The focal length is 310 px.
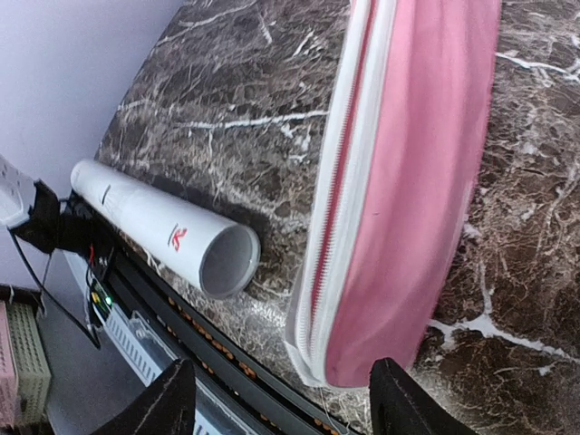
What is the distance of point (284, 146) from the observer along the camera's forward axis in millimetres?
296

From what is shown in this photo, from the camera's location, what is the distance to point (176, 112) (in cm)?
42.0

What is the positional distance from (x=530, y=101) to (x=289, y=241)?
0.781ft

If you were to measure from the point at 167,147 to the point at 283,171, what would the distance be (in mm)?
207

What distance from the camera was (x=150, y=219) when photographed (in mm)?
270

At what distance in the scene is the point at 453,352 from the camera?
0.571 feet

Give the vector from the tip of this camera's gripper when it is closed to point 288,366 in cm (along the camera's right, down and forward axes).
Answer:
(0.5, 6.9, 14.0)

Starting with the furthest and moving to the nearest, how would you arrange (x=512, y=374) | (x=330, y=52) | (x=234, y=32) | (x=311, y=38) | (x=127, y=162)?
(x=127, y=162)
(x=234, y=32)
(x=311, y=38)
(x=330, y=52)
(x=512, y=374)

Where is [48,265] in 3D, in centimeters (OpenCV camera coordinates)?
(-53.9, 11.0, 57.3)

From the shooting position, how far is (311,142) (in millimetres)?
280

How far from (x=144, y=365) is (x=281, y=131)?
30.9cm

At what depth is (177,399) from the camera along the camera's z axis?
0.079 m

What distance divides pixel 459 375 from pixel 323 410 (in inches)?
4.19

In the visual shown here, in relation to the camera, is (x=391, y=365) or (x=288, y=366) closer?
(x=391, y=365)

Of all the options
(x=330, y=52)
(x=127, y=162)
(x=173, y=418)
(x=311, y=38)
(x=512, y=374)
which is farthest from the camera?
(x=127, y=162)

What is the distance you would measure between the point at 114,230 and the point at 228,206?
0.231 m

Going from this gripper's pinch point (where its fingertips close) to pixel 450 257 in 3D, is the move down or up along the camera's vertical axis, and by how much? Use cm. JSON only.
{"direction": "up", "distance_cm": 2.5}

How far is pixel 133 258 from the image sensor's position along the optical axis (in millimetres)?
384

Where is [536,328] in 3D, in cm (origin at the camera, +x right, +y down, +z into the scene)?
(16.8, 7.2, 14.7)

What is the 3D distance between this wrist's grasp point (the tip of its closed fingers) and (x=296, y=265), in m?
0.162

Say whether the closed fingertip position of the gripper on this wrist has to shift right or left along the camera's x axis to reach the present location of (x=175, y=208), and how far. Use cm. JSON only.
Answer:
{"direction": "left", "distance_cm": 9.5}

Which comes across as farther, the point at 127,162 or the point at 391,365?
the point at 127,162

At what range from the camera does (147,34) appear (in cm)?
56.9

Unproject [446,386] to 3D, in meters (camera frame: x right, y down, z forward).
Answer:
(0.112, 0.114, 0.169)

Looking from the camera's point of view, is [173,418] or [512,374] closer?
[173,418]

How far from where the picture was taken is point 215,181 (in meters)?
0.333

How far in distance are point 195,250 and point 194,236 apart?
13 mm
